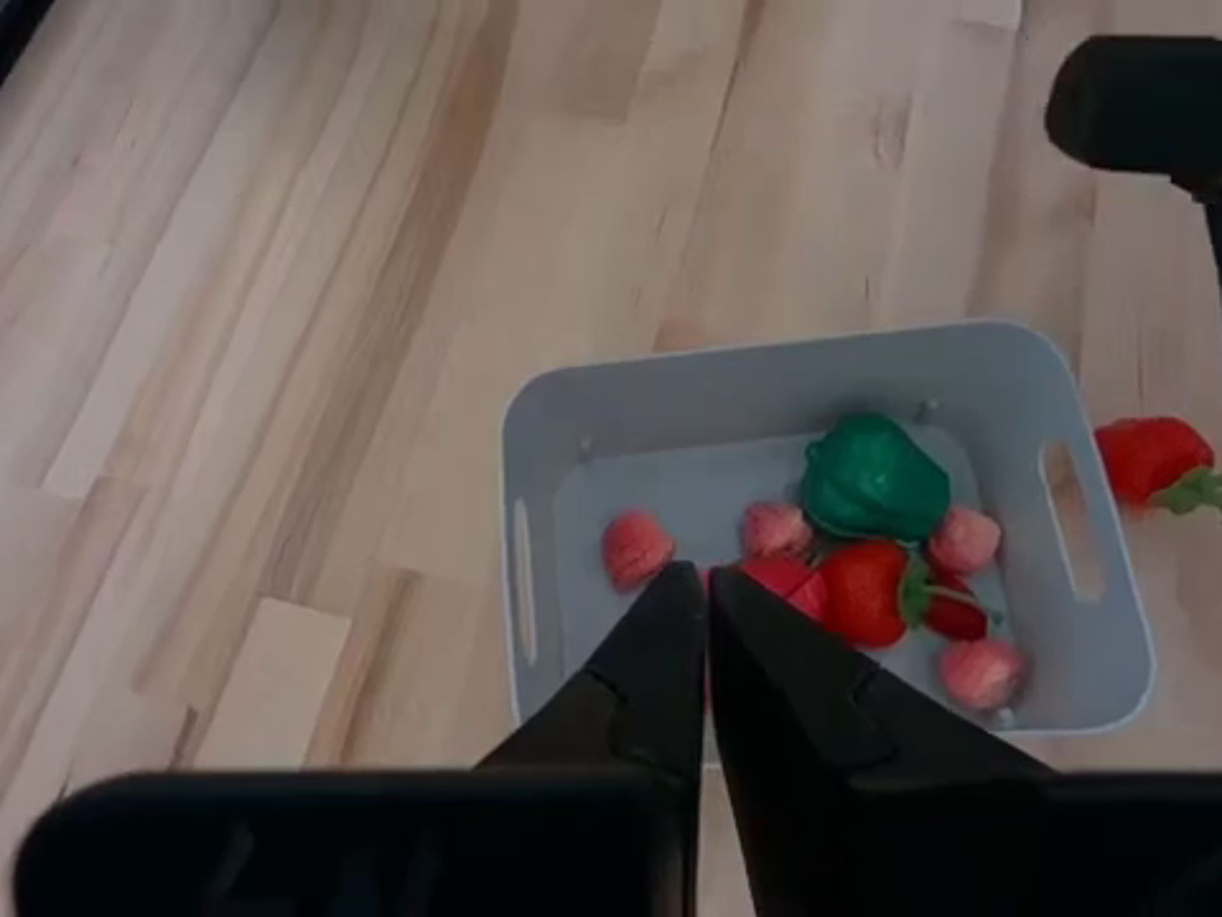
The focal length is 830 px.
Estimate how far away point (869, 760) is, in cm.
5.9
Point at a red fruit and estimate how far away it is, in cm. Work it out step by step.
Position in the image: (1157, 449)
Endpoints: (1159, 506), (1175, 418)
Apparent size = sqrt((1175 - 1159)**2 + (506 - 418)**2) = 89 px
True size ~ 3.6 cm
Depth = focal length * true size / apparent size = 830 * 3.6 / 89 = 33.6 cm
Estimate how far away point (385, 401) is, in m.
0.375
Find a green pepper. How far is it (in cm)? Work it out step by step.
Position in the image: (871, 482)
Endpoints: (806, 471), (948, 482)
Apparent size = sqrt((948 - 806)**2 + (482 - 471)**2) = 142 px
True size ~ 5.5 cm
Depth = focal length * true size / apparent size = 830 * 5.5 / 142 = 32.1 cm
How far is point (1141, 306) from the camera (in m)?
0.376
